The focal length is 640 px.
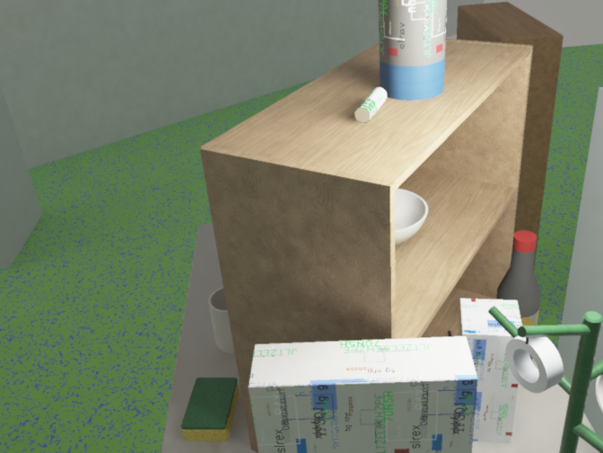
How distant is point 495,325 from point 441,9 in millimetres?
378

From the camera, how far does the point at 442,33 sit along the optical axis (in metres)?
0.718

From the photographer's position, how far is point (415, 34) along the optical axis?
702 mm

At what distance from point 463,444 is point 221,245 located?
1.063 ft

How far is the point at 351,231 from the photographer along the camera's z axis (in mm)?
606

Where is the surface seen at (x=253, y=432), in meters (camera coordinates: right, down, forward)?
(-0.064, 0.275, 0.864)

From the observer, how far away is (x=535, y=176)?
79.03 inches

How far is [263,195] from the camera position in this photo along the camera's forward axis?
25.42 inches

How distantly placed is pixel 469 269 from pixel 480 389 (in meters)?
0.333

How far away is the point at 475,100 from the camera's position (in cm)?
72.6

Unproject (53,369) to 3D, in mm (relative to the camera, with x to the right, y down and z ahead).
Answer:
(-880, 508, 2309)

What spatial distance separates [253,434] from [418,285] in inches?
11.86

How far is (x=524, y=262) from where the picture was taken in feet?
2.867

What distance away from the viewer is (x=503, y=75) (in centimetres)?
80.0

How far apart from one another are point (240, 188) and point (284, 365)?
0.601ft

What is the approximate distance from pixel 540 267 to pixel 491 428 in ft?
6.243

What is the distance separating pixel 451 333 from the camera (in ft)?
3.405

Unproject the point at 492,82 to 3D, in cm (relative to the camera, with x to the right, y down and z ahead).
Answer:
(23.0, -17.4, 77.4)
